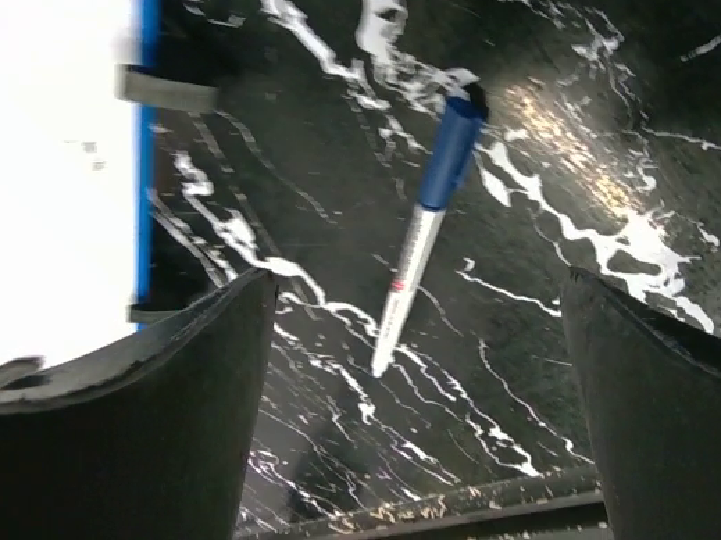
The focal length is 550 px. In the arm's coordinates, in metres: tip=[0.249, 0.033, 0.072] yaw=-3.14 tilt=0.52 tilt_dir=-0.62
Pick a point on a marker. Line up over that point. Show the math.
Marker: at (464, 117)
Going straight down, the gripper lands at: (491, 182)
Error right in the image ≈ -0.007 m
Error up in the image ≈ 0.028 m
Image right, in the arm's axes = (cos(yaw), sin(yaw)) = (cos(-3.14), sin(-3.14)) = (-1.000, -0.002)
Image up, in the arm's axes = (-sin(yaw), cos(yaw)) = (0.002, -1.000)
Move = error right · image right + error up · image up = -0.007 · (-1.000, -0.002) + 0.028 · (0.002, -1.000) = (0.007, -0.028) m
New position = tip + move = (0.249, 0.033) + (0.007, -0.028) = (0.256, 0.005) m
Distance to move = √(0.007² + (-0.028)²) = 0.029 m
Lined up before moving (within 0.02 m)? 0.029 ≥ 0.02, so no
